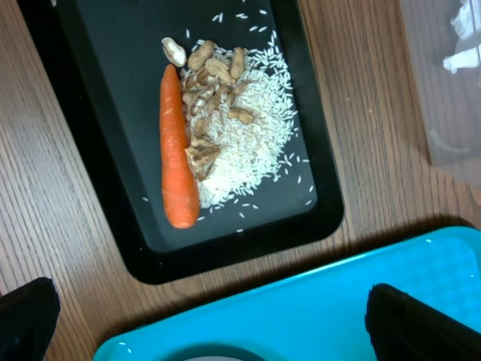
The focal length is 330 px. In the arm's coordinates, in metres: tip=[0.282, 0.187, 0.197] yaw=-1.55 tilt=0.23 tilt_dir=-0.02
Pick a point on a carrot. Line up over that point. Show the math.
Carrot: at (179, 191)
Where the gripper would land: (211, 173)
Offset right in the picture: about -0.025 m
Offset up in the picture: about -0.013 m
Picture right, in the arm's axes = (cos(yaw), sin(yaw)) = (cos(-1.55), sin(-1.55)) = (0.021, -1.000)
Picture up, in the arm's axes = (-sin(yaw), cos(yaw)) = (1.000, 0.021)
Move = offset right * picture right + offset up * picture up = -0.025 * (0.021, -1.000) + (-0.013) * (1.000, 0.021) = (-0.014, 0.025) m
Target = tip + move = (0.282, 0.187) + (-0.014, 0.025) = (0.268, 0.212) m
Distance to move = sqrt((-0.014)^2 + 0.025^2) = 0.029 m
Lined up before the move (within 0.02 m)? 0.029 >= 0.02, so no
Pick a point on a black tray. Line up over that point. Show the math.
Black tray: at (97, 36)
Where the gripper would land: (211, 173)
Offset right in the picture: about -0.094 m
Offset up in the picture: about 0.110 m
Picture right, in the arm's axes = (cos(yaw), sin(yaw)) = (cos(-1.55), sin(-1.55)) = (0.021, -1.000)
Picture up, in the arm's axes = (-sin(yaw), cos(yaw)) = (1.000, 0.021)
Move = offset right * picture right + offset up * picture up = -0.094 * (0.021, -1.000) + 0.110 * (1.000, 0.021) = (0.108, 0.096) m
Target = tip + move = (0.282, 0.187) + (0.108, 0.096) = (0.390, 0.283) m
Distance to move = sqrt(0.108^2 + 0.096^2) = 0.144 m
Lined up before the move (within 0.02 m)? 0.144 >= 0.02, so no
